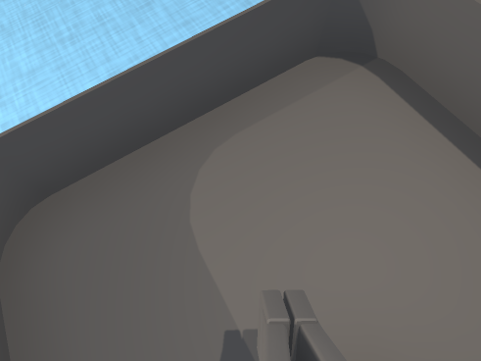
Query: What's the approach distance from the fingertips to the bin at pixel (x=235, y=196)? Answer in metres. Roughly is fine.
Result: 0.08 metres.
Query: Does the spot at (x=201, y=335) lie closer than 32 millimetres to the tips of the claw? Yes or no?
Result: No.
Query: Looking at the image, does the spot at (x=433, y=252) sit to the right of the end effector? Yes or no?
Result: Yes.
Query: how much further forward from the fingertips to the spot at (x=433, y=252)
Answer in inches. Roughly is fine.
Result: 2 inches.
